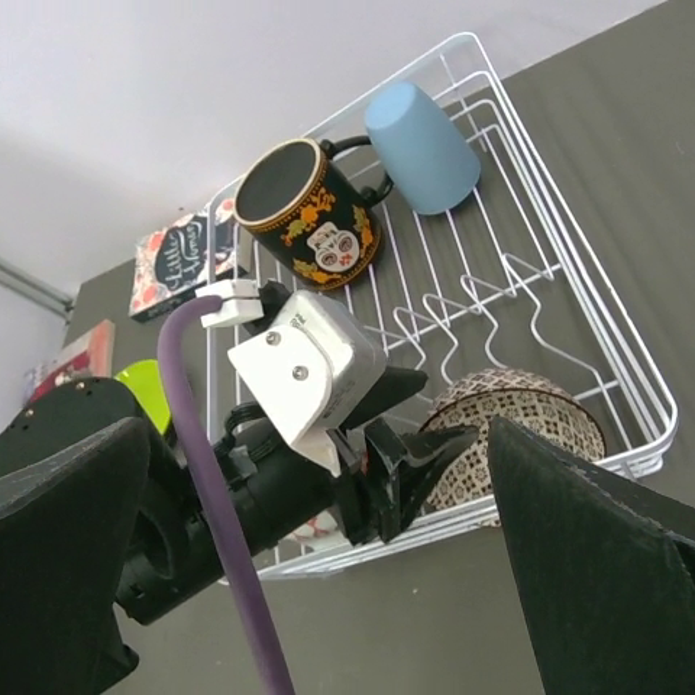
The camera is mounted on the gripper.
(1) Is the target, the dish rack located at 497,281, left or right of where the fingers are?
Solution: Right.
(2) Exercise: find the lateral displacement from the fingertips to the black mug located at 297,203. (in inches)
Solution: 1.0 in to the left.
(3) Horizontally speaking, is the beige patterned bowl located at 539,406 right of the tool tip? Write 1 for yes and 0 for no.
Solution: 1
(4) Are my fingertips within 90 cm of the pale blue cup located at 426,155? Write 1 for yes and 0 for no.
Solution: 1
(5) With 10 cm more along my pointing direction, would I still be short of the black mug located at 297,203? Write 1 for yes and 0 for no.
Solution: 1
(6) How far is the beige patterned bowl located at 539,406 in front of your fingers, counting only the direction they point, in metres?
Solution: Around 0.107 m.
